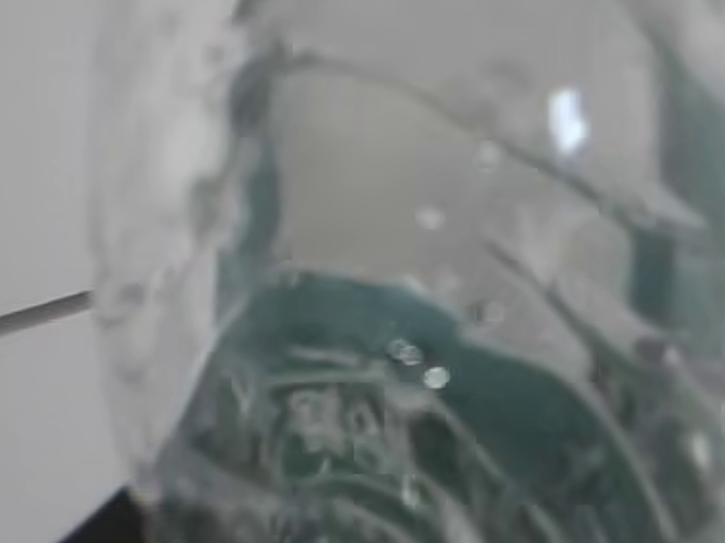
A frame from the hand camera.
How far back from the lens is the surface at (64, 473)? Tell me briefly.
Answer:
That's 39.0 cm.
Depth of the surface at (65, 509) from the viewer? Tell me briefly.
Answer:
About 39.4 cm.
If I'm looking through this camera, how far away is the surface at (88, 73)? Tell me briefly.
Answer:
Around 37.7 cm.
